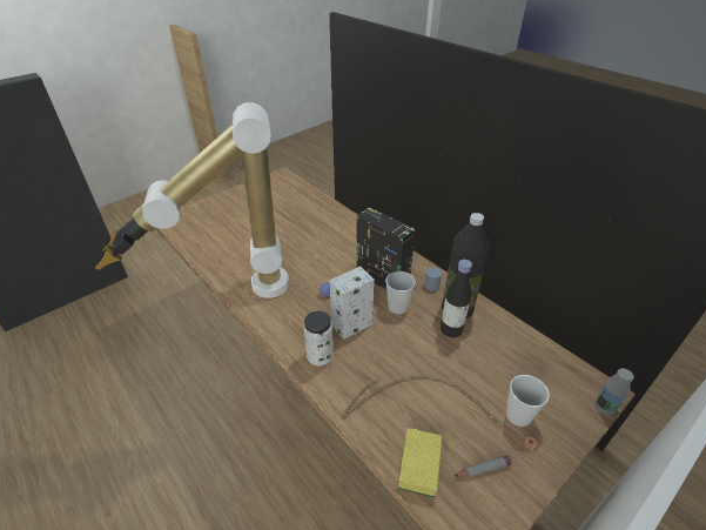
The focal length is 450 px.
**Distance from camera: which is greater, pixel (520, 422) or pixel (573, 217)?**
Pixel (573, 217)

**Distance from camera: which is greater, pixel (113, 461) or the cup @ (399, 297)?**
Pixel (113, 461)

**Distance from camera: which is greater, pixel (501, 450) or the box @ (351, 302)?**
The box @ (351, 302)

